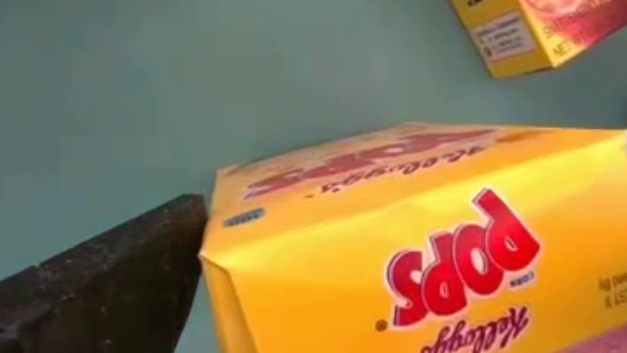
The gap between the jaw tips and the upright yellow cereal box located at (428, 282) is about 1 inch.
